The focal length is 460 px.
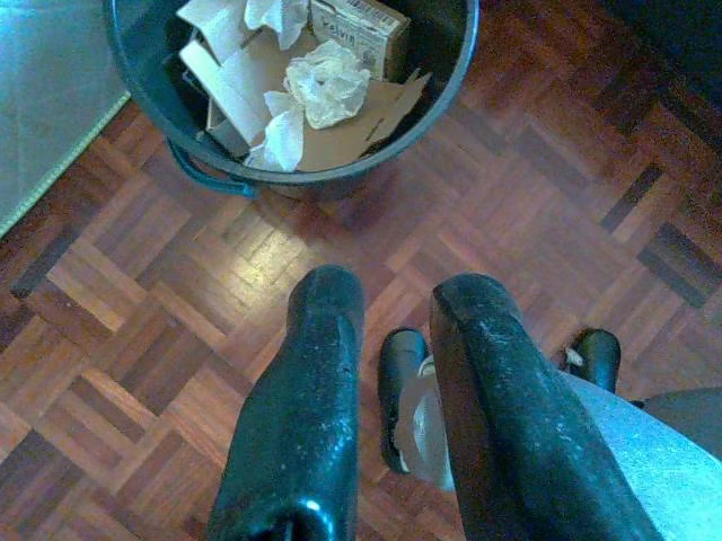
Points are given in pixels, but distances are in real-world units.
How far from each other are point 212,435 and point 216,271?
0.233 meters

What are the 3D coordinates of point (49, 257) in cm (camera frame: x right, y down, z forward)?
(-44.8, -1.8, 64.2)

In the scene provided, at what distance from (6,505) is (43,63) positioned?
0.597m

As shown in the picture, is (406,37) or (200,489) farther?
(200,489)

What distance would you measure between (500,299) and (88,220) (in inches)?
27.66

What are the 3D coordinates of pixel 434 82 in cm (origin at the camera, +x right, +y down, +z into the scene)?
(6.7, -17.5, 42.3)

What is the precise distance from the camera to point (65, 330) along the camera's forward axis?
0.641 meters

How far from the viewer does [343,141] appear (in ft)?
1.665

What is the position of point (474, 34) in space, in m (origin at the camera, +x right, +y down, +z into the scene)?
(0.094, -0.200, 0.381)

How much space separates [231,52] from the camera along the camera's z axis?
0.464 m

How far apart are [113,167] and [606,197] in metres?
0.711

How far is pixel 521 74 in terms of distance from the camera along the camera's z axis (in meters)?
0.656

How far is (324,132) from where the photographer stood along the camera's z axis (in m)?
0.512

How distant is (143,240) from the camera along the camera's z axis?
64.4cm

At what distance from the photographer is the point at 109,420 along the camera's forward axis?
25.15 inches

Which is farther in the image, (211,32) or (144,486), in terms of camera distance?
(144,486)

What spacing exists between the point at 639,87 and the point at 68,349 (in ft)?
2.990

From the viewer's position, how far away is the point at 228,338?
64.2 centimetres

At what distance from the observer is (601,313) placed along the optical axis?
0.652 meters

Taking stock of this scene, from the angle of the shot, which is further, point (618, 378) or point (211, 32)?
point (618, 378)

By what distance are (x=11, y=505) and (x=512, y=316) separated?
83.0 cm
